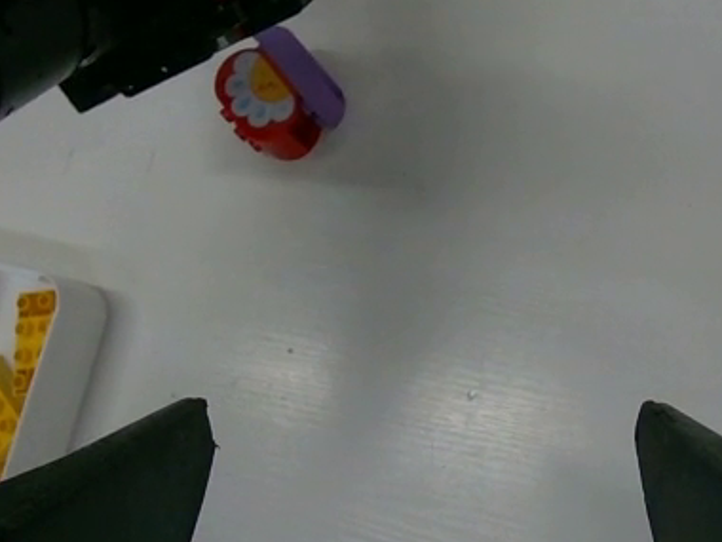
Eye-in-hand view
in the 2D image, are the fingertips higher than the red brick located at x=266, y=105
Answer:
no
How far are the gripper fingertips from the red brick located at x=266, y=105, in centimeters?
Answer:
31.7 cm
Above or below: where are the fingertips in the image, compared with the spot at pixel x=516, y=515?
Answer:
above
